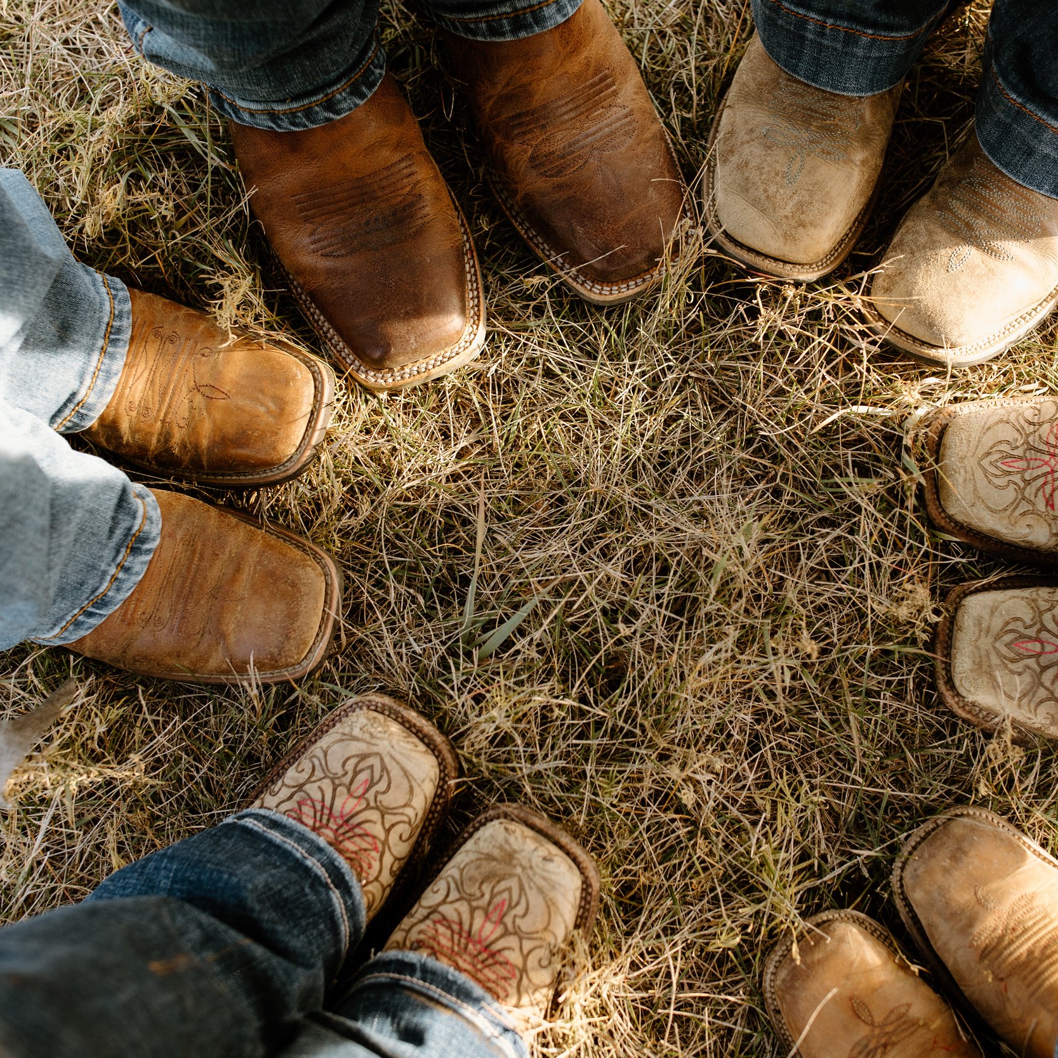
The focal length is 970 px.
the distressed tan cowboy boot @ column 221, row 603_width: 4.1in
the square-toe cowboy boot @ column 370, row 240 width estimate: 4.3in
the cream embroidered cowboy boot @ column 1056, row 666 camera depth: 21.8in
the distressed tan cowboy boot @ column 221, row 603 distance from lens: 22.1in
depth reading for the square-toe cowboy boot @ column 370, row 240: 22.5in
